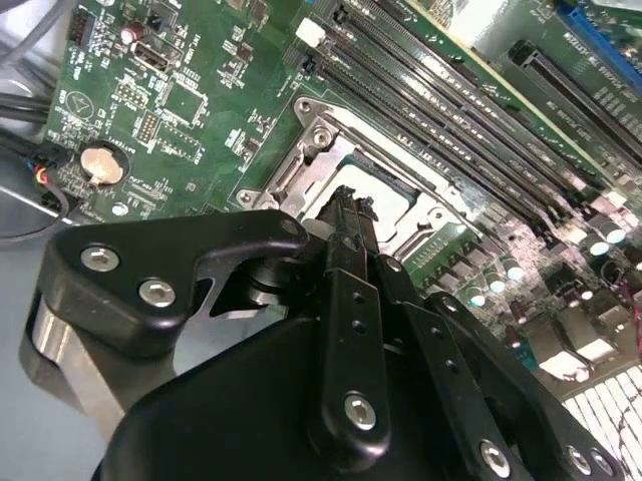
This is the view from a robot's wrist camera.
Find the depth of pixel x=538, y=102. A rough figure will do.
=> 0.17 m
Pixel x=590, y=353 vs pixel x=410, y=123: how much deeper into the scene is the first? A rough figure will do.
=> 0.04 m
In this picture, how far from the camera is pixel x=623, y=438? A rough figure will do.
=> 0.19 m
